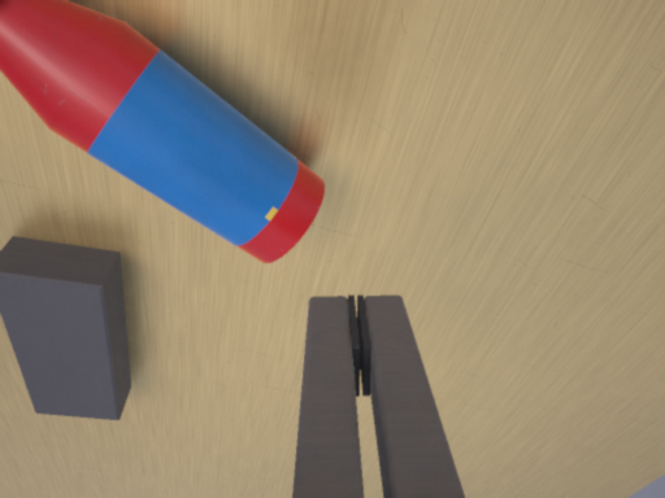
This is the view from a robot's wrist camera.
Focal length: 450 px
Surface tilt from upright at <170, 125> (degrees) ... 52°
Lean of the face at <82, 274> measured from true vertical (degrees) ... 0°
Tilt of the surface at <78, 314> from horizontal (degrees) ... 0°
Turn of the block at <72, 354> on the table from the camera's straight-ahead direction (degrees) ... 16°
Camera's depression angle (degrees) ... 49°
